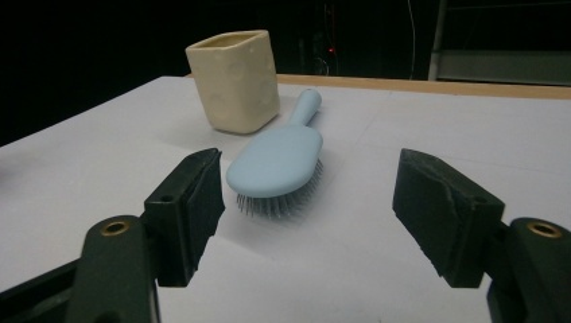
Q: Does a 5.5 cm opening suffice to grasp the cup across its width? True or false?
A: false
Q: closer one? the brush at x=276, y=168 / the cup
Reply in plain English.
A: Closer: the brush
